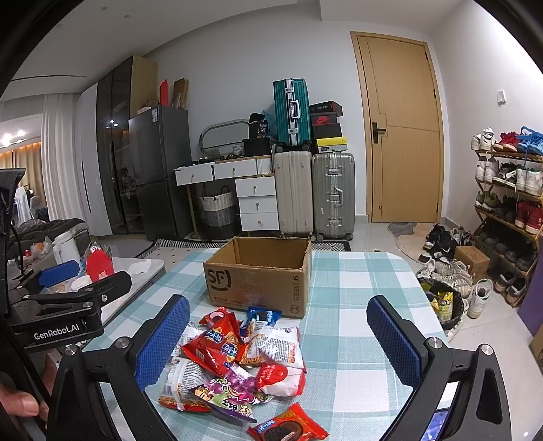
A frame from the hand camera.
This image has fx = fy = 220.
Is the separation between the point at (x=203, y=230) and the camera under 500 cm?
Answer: yes
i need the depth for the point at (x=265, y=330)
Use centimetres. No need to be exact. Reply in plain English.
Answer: The depth is 30 cm.
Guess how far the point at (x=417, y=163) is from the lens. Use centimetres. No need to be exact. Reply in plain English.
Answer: It's 208 cm away.
